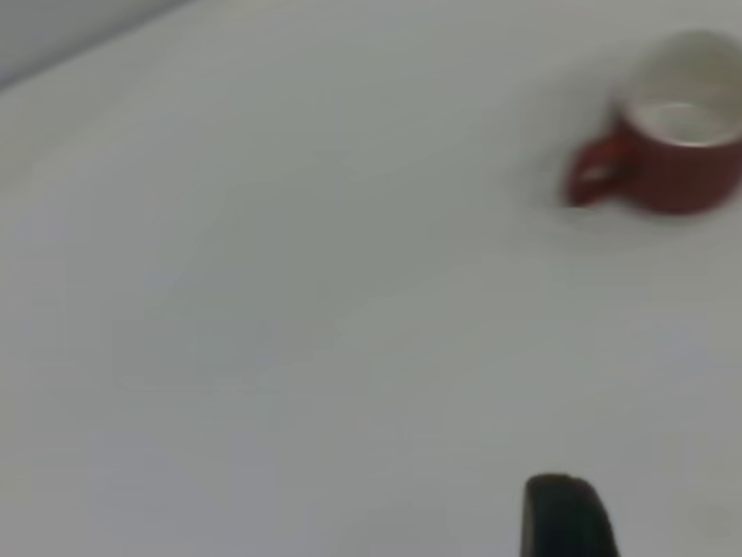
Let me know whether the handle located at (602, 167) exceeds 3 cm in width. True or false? true
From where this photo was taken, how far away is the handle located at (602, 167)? 66.3 cm
